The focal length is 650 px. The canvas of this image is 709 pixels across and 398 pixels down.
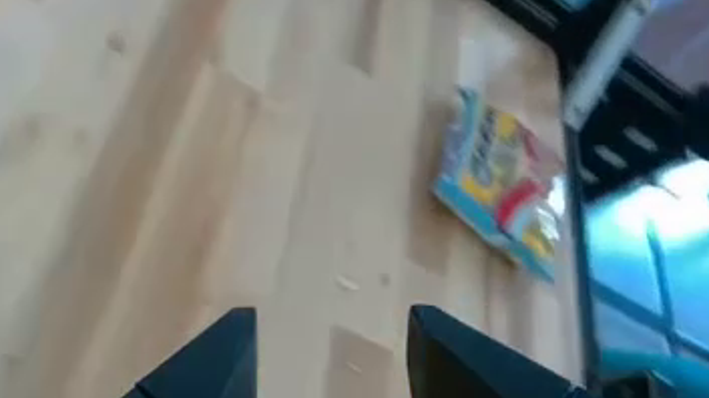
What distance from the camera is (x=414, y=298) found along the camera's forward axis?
1.515 ft

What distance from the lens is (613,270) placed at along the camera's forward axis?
2.276 meters

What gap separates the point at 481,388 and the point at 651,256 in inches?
103.02

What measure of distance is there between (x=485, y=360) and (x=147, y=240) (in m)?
0.298

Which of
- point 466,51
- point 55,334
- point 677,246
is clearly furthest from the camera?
point 677,246

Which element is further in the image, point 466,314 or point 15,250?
point 466,314

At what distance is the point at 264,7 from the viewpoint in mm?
505

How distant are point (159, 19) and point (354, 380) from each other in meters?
0.270

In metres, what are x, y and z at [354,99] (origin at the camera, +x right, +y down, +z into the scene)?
(-0.002, -0.078, 0.521)

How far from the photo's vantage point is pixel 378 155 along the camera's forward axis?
1.664ft

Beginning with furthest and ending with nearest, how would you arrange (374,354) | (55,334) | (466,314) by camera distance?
(466,314)
(374,354)
(55,334)

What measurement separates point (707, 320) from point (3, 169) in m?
2.641

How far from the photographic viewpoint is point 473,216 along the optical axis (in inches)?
19.80

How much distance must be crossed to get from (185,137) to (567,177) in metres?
0.409

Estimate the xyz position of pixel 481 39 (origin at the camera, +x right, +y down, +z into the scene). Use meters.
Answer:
(0.125, -0.162, 0.689)

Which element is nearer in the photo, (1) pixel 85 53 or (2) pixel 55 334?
(2) pixel 55 334

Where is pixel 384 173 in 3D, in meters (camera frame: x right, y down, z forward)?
(0.021, -0.019, 0.502)

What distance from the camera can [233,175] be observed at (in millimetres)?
410

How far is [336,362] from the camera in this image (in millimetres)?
394

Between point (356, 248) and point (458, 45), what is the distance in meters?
0.295

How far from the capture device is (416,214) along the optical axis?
19.86 inches

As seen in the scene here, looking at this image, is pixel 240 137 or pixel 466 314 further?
pixel 466 314

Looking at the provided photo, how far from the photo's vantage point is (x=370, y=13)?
0.590m
